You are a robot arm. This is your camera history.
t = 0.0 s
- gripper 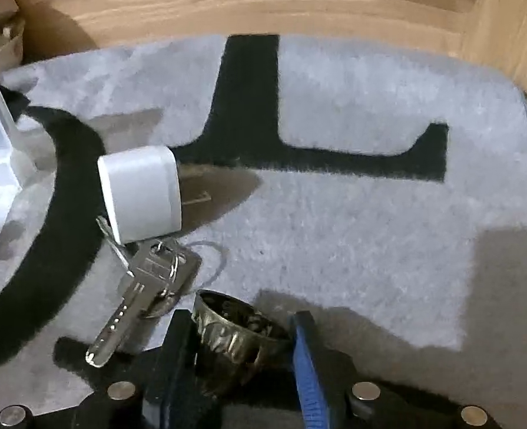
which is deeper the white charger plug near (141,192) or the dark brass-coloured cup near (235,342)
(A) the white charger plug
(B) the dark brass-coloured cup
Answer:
(A) the white charger plug
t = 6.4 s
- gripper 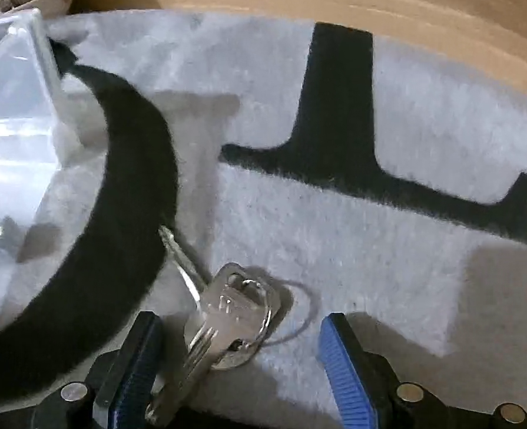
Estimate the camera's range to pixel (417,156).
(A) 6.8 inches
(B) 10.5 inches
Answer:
(A) 6.8 inches
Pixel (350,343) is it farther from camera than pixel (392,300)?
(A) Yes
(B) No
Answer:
(B) No
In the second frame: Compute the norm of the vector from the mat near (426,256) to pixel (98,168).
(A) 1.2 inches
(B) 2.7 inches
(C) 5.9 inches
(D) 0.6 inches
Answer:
(C) 5.9 inches
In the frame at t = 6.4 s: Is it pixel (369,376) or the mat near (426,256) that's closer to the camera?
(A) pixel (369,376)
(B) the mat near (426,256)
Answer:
(A) pixel (369,376)
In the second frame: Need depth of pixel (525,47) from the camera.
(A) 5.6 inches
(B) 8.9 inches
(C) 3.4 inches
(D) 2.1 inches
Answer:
(B) 8.9 inches
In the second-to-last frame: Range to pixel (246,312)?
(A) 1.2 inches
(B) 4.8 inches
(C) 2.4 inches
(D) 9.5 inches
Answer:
(B) 4.8 inches
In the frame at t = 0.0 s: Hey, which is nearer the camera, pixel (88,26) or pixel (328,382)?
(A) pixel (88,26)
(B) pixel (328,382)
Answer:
(B) pixel (328,382)
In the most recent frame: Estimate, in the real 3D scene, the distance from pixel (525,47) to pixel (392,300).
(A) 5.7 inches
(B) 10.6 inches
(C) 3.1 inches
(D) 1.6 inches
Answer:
(B) 10.6 inches
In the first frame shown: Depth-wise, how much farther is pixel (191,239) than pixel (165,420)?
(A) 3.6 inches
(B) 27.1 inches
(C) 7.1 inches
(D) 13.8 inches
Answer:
(A) 3.6 inches
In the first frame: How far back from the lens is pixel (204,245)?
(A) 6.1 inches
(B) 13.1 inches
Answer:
(A) 6.1 inches
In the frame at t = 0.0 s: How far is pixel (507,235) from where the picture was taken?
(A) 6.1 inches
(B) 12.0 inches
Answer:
(A) 6.1 inches
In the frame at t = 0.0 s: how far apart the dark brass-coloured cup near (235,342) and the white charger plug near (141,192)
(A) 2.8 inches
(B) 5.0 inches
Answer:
(A) 2.8 inches
